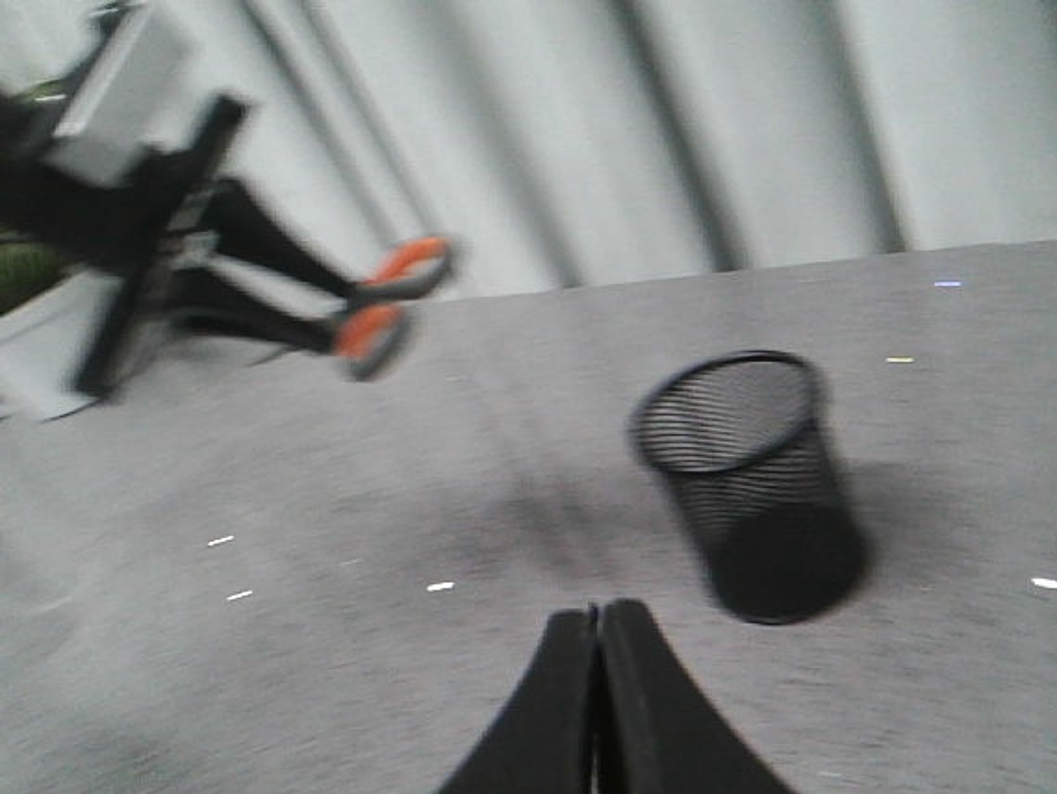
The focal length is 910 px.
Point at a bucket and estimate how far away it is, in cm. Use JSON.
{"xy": [746, 486], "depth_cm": 36.6}
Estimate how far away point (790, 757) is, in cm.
35.2
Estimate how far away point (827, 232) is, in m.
0.678
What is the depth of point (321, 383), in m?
0.848
